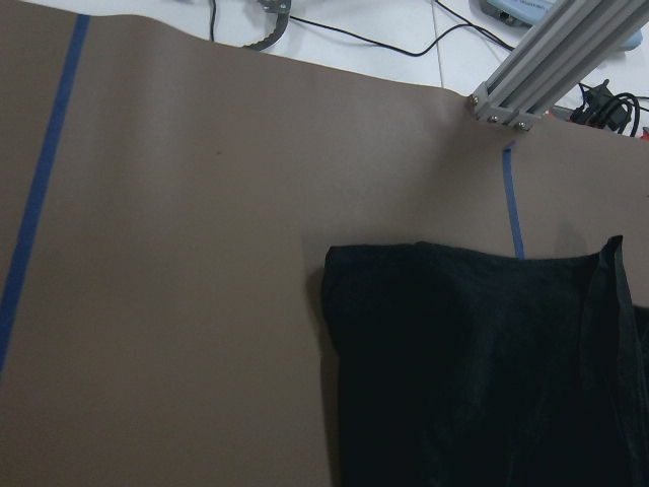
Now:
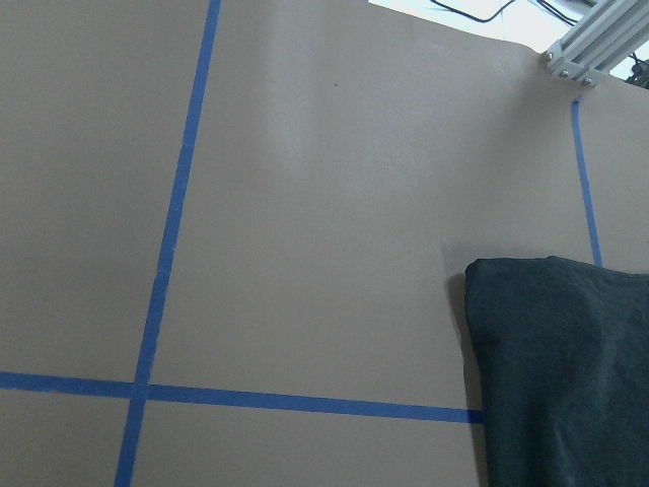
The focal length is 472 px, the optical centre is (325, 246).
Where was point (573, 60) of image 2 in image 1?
[500, 104]
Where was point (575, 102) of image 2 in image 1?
[506, 150]
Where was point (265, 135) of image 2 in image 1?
[121, 222]
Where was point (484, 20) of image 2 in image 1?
[415, 54]
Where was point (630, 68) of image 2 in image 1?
[578, 98]
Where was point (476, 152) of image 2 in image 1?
[387, 220]
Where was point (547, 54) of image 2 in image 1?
[473, 97]
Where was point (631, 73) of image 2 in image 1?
[581, 101]
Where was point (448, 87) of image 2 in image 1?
[356, 145]
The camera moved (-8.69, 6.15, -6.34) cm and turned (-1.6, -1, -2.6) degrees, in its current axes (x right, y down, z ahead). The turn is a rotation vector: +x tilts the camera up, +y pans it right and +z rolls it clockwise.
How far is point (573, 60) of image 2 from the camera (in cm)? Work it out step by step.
In image 1: (500, 104)
Lens distortion: small
Corrected for the turn = (500, 104) rotated by (1.6, 1, 2.6) degrees = (518, 97)
Parallax in x = 518 − 573 = -55 px
Pixels from centre = 518 − 325 = 193 px
Depth = (focal length × move right − pixels from centre × move ahead) ÷ parallax = (472 × (-8.69) − 193 × (-6.34)) ÷ (-55) = (-4101.68 − (-1223.62)) ÷ (-55) = -2878.06 ÷ (-55) = 52.3 cm
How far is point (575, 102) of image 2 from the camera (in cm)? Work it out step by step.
In image 1: (506, 150)
Lens distortion: small
Corrected for the turn = (506, 150) rotated by (1.6, 1, 2.6) degrees = (521, 144)
Parallax in x = 521 − 575 = -54 px
Pixels from centre = 521 − 325 = 196 px
Depth = (focal length × move right − pixels from centre × move ahead) ÷ parallax = (472 × (-8.69) − 196 × (-6.34)) ÷ (-54) = (-4101.68 − (-1242.64)) ÷ (-54) = -2859.04 ÷ (-54) = 52.9 cm
